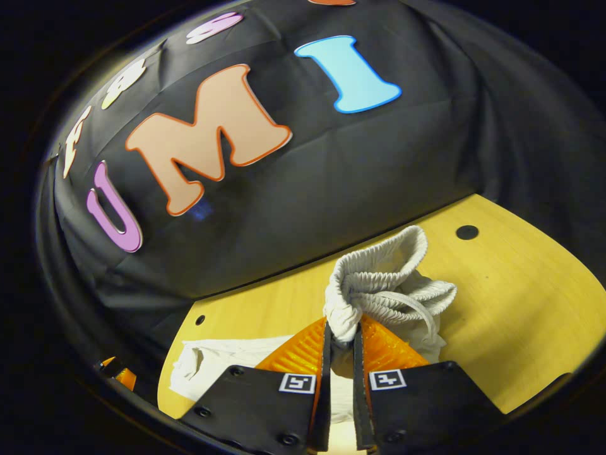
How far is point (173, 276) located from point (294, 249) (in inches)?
17.85

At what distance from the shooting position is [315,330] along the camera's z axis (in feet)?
0.332

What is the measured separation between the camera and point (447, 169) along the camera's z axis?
0.355 meters

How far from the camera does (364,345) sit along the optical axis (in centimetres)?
8.0

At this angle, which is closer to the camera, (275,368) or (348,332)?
(275,368)

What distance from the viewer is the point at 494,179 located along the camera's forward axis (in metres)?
0.325

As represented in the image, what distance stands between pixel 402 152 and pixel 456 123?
0.577 ft

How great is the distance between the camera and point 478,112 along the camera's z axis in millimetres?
277

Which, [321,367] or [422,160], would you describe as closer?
[321,367]

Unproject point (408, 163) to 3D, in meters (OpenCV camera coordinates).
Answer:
(0.208, -0.150, 0.353)

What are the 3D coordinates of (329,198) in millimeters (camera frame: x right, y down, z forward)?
(53, -65, 398)

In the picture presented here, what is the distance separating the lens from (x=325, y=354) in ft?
0.249

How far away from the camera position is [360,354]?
0.071 meters

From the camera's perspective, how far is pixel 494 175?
32.1 centimetres

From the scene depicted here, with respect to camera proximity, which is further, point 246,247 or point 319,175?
point 246,247

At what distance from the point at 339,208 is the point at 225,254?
31.5 cm

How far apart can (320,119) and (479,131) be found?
40.9 centimetres
